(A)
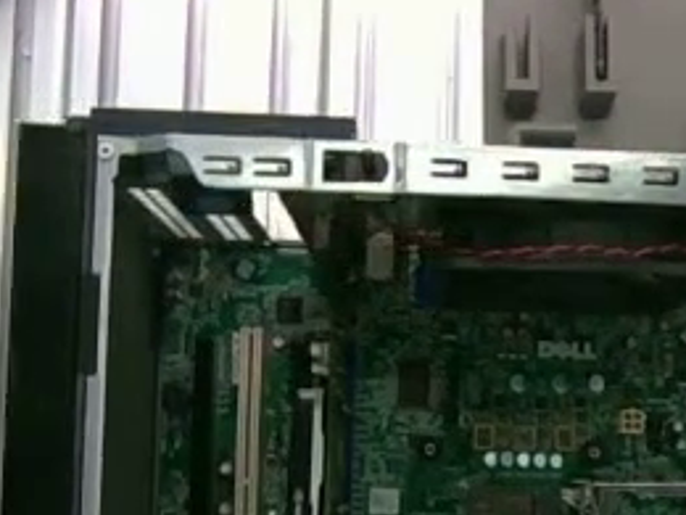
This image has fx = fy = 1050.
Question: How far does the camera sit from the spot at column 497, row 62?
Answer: 50.8 cm

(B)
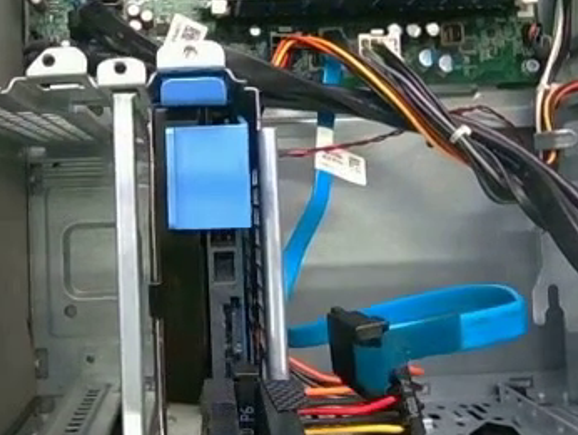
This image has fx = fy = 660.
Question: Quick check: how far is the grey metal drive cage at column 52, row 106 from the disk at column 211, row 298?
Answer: 8.0 cm

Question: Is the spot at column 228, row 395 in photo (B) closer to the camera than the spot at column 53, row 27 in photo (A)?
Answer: yes

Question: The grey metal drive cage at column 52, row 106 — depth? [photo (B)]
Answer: 19.6 cm

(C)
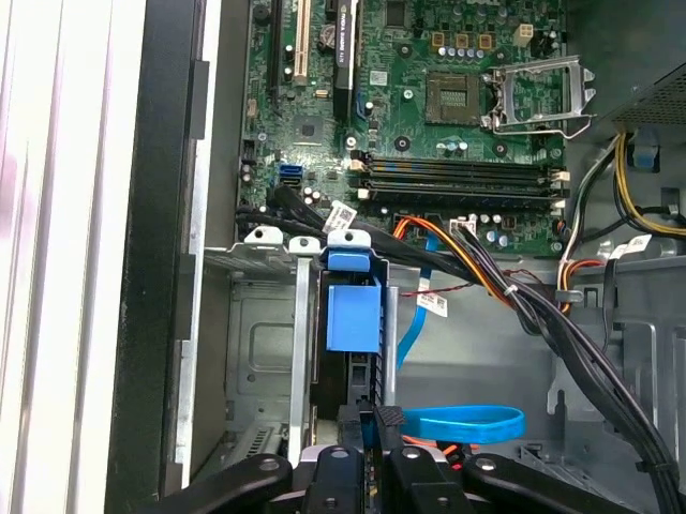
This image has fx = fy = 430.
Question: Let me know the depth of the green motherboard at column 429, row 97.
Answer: 32.3 cm

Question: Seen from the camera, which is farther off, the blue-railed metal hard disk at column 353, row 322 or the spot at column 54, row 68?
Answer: the spot at column 54, row 68

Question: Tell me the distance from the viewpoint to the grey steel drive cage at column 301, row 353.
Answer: 17.0 cm

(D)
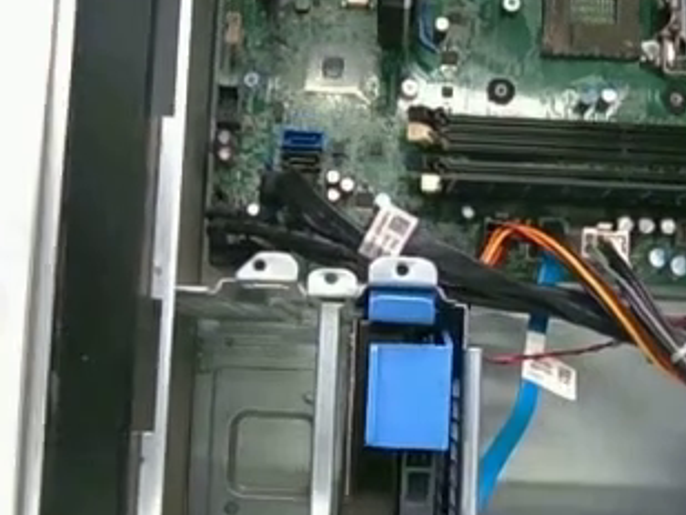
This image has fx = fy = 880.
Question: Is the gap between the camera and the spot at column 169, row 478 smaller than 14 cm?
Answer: no

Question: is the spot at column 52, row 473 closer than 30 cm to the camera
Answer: yes

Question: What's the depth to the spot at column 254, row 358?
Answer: 37.5 cm

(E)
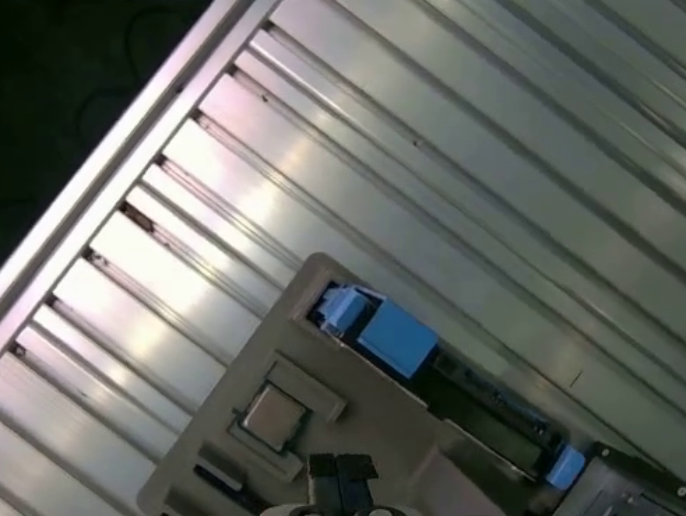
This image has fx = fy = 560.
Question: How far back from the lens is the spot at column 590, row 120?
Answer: 40.2 cm

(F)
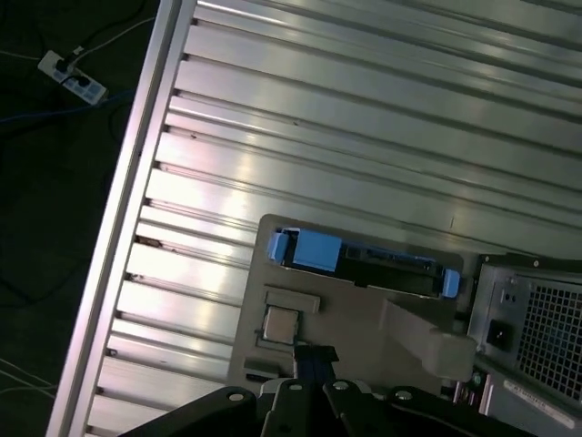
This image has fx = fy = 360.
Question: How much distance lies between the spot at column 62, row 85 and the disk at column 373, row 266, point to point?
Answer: 135.2 cm

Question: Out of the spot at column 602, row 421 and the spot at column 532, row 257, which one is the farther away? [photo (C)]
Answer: the spot at column 532, row 257

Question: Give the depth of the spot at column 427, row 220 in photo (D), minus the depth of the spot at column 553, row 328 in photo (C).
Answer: 12.4 cm

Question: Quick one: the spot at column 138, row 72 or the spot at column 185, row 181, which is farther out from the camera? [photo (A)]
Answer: the spot at column 138, row 72

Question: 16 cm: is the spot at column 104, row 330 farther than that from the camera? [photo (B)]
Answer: yes

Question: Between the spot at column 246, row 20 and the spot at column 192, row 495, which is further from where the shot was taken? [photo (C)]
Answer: the spot at column 246, row 20

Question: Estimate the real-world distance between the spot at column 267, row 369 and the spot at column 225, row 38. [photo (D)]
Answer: 14.0 cm

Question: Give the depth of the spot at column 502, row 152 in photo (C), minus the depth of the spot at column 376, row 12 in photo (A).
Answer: -20.4 cm

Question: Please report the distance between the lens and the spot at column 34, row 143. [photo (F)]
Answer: 117.9 cm

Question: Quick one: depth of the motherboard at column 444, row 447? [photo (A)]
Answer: 46.5 cm

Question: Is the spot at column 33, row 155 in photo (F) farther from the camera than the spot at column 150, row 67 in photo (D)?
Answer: yes

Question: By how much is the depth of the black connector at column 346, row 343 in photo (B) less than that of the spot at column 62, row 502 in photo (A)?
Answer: 13.0 cm

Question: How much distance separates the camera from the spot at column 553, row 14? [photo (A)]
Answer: 51.0 cm

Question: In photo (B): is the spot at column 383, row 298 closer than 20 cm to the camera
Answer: no

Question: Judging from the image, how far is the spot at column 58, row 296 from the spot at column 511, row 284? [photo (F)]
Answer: 129.0 cm

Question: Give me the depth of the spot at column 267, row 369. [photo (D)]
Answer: 37.5 cm

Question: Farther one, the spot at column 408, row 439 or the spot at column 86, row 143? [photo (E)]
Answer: the spot at column 86, row 143

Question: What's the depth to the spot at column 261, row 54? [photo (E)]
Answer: 38.3 cm

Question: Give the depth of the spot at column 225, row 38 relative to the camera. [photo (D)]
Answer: 37.7 cm

